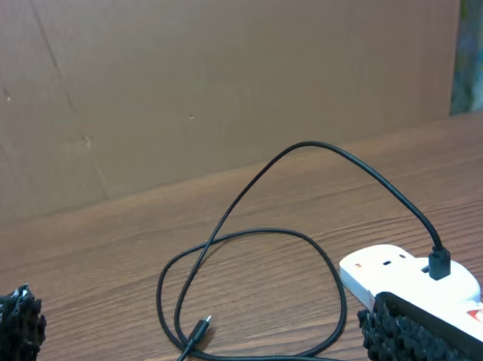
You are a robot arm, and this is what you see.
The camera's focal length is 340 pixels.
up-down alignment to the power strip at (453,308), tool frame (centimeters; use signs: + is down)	+10
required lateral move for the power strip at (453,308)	right
